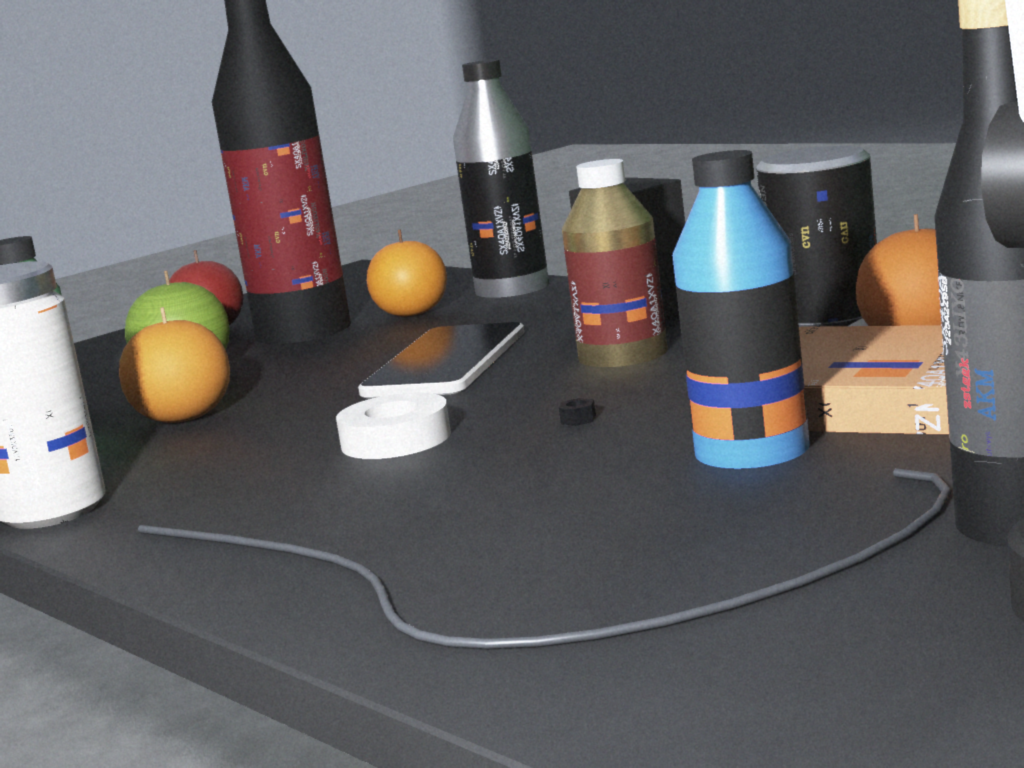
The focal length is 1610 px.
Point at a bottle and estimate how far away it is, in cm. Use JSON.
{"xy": [613, 271], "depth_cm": 102.2}
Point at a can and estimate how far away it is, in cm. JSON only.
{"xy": [823, 225], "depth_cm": 103.7}
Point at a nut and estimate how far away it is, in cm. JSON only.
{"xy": [577, 411], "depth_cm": 92.5}
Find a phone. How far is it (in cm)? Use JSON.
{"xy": [443, 360], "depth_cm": 108.4}
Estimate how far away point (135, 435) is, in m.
1.039
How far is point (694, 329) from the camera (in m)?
0.811
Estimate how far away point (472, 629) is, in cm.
67.2
